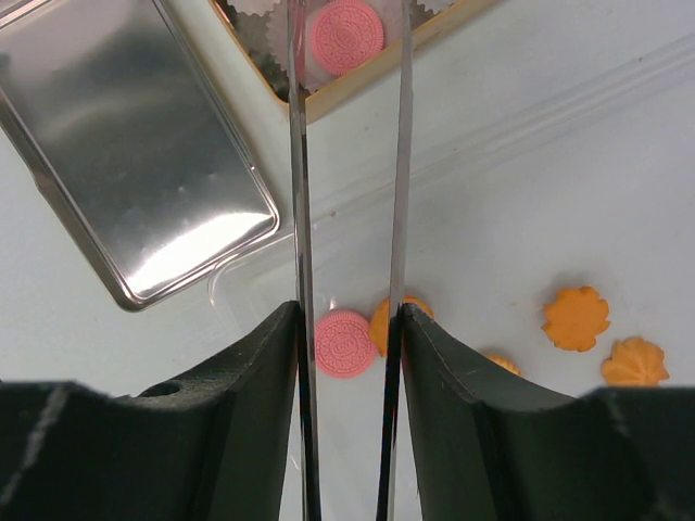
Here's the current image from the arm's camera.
<question>How far is the pink cookie @ (345, 352) laterally from where the fingertips are, in mm? Answer in a sentence.</question>
<answer>Seen from the wrist camera, the pink cookie @ (345, 352) is offset from the fingertips by 3 millimeters left.</answer>
<question>Whether the round orange cookie @ (635, 363) is to the gripper's right. Reply YES or NO.</question>
<answer>YES</answer>
<question>Please estimate how far the pink cookie @ (345, 352) lies ahead of the gripper tips along its pointing axis. [mm] Answer in a sentence.</question>
<answer>Only counting the approach direction, the pink cookie @ (345, 352) is forward of the fingertip plane by 47 millimeters.</answer>
